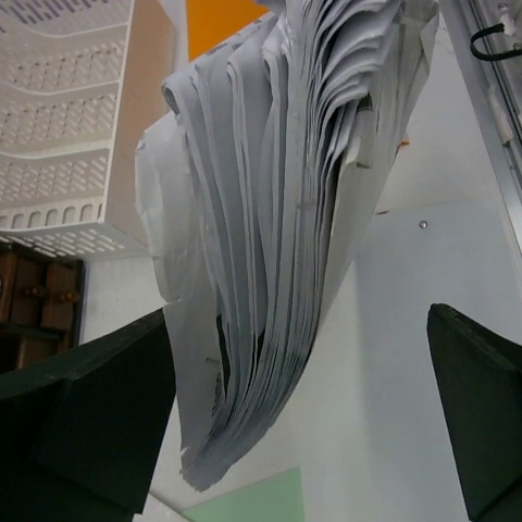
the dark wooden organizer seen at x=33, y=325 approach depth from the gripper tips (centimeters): 13.0
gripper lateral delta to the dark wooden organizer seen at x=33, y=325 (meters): 0.275 to the left
